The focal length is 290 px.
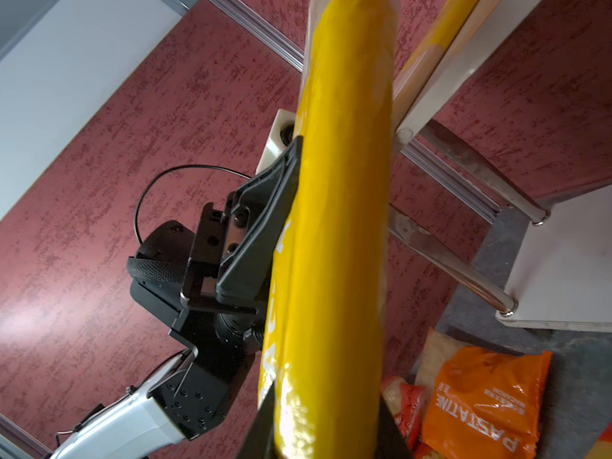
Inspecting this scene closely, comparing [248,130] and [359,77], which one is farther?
[248,130]

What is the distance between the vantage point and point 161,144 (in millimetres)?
736

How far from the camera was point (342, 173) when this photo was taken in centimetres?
6.5

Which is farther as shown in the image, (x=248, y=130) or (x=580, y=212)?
(x=248, y=130)

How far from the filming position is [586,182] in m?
0.528

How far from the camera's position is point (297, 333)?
0.202ft

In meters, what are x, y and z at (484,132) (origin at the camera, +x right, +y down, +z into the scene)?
(0.371, -0.187, 0.591)

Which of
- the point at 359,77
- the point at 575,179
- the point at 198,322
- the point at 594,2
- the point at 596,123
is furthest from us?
the point at 575,179

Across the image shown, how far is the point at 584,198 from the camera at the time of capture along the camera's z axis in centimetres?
40.6

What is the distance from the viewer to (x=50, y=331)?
2.220 ft

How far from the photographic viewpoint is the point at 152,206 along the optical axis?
28.29 inches

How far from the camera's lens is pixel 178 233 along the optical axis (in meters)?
0.255

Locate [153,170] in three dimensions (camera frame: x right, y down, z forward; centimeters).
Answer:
(-36.6, -13.5, 72.8)

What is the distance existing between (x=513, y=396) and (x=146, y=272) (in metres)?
0.434

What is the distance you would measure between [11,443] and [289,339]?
894 mm

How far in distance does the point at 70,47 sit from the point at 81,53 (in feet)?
0.096

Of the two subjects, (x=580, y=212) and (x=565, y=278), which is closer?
(x=565, y=278)

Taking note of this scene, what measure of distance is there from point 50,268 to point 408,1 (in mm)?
883

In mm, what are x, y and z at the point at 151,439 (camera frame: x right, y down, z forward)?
(-139, 178, 277)

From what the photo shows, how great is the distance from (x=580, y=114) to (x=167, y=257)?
60.5cm

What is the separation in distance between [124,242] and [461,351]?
28.87 inches

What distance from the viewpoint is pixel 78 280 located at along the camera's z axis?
0.691m

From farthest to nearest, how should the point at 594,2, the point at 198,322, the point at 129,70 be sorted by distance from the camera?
1. the point at 129,70
2. the point at 594,2
3. the point at 198,322
